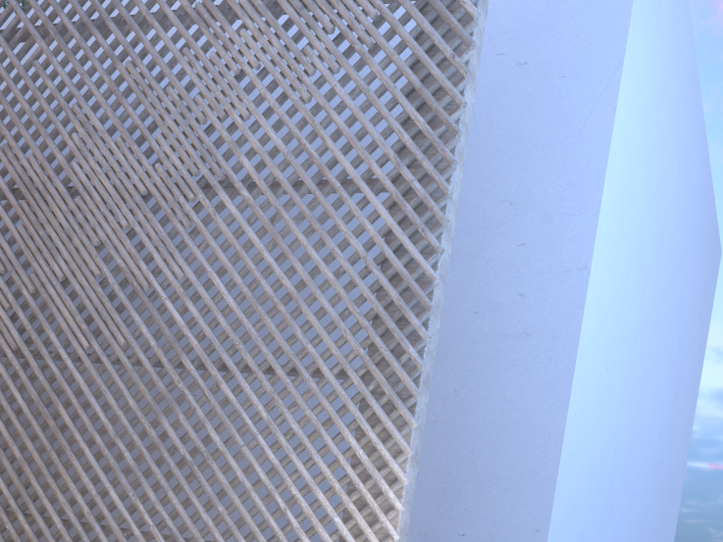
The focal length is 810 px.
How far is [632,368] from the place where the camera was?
5.24 m

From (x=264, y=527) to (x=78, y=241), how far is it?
163 cm

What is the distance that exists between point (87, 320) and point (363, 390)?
1.47 meters

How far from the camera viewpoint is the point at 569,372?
3.99 meters

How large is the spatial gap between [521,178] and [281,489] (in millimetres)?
2085

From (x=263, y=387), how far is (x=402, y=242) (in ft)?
2.66

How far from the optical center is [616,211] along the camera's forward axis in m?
4.55

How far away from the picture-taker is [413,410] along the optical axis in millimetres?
3268

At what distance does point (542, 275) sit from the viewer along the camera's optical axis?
4.25 metres

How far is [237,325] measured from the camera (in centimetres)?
367

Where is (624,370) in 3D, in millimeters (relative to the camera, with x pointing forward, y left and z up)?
(5029, -1591, -568)

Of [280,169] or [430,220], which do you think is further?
[280,169]

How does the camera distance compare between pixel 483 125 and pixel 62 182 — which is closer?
pixel 62 182

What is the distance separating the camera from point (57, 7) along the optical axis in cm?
454

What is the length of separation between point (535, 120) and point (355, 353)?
5.84 ft

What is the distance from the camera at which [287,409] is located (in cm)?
339

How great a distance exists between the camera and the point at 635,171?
4.88 m

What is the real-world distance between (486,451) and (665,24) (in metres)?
2.68

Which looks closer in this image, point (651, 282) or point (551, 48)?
point (551, 48)

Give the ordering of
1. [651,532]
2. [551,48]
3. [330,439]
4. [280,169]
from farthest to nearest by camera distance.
1. [651,532]
2. [551,48]
3. [280,169]
4. [330,439]

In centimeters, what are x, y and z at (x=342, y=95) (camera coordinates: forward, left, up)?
(378, 7, 65)

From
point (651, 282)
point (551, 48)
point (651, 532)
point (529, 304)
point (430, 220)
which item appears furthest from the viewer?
point (651, 532)

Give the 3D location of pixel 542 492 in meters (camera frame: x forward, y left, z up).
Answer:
(3.82, -0.88, -1.00)
